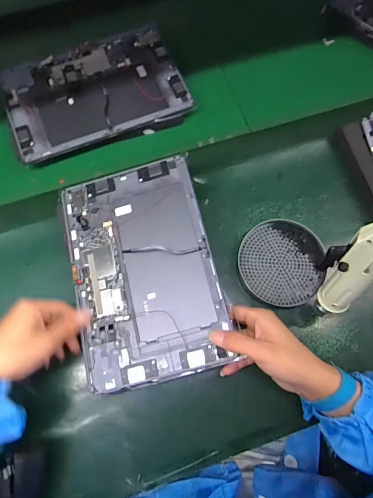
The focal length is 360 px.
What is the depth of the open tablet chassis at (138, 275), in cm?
42.8
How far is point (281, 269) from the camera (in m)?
0.470
